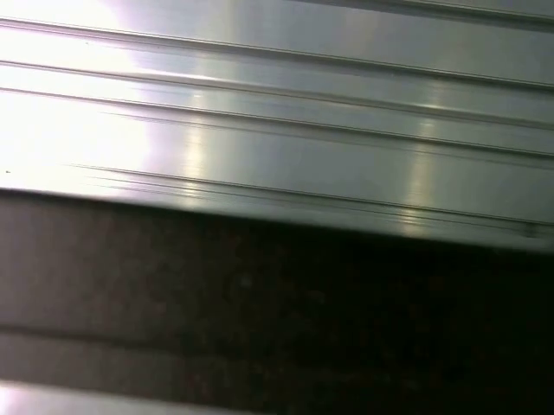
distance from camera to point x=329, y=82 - 19 centimetres
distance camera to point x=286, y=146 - 20 centimetres
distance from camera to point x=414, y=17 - 19 centimetres
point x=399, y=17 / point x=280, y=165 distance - 10 centimetres
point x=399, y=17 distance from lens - 19 centimetres
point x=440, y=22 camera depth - 19 centimetres
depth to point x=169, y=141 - 20 centimetres
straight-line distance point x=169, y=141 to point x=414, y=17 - 15 centimetres
